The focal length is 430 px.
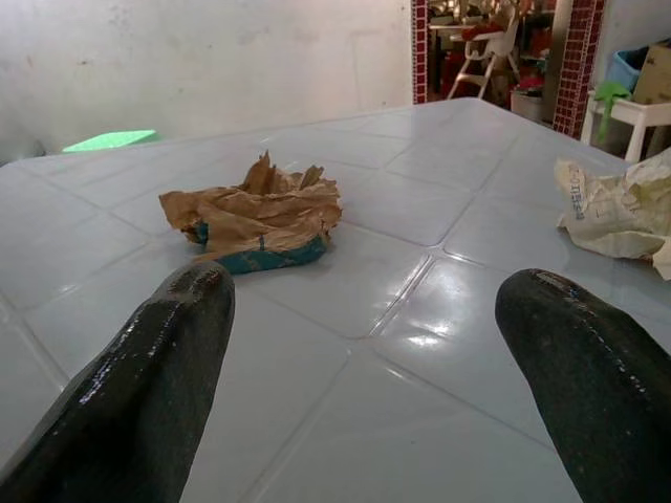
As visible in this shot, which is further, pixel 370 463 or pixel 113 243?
pixel 113 243

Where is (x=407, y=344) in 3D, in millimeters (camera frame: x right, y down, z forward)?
(35, 47, 220)

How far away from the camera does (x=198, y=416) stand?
0.256ft

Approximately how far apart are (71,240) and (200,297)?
368mm

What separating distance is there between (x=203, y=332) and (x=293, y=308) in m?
0.18

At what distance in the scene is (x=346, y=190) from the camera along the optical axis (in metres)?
0.42

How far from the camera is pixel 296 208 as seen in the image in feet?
1.12

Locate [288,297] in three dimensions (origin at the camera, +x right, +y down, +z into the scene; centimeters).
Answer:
(-3.2, 2.8, 26.9)

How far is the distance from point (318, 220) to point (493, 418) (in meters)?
0.18

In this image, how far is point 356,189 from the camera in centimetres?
42.1

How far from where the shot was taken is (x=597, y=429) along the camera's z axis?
71 mm

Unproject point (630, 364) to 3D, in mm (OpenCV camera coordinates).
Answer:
(45, 17, 66)

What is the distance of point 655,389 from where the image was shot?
6.4cm

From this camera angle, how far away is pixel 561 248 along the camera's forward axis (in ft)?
0.94

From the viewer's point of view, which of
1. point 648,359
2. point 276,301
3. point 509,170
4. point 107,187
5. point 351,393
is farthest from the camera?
point 107,187

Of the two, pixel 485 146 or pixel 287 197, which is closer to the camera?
pixel 287 197

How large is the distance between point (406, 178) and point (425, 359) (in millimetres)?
259

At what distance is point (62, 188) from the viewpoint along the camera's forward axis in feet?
1.73

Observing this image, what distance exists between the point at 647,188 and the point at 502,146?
23.2 centimetres

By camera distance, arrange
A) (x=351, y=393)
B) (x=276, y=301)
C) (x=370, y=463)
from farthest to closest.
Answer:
(x=276, y=301) > (x=351, y=393) > (x=370, y=463)

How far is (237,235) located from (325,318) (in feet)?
0.38

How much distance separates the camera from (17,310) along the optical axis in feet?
0.94

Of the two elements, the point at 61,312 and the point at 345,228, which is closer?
the point at 61,312
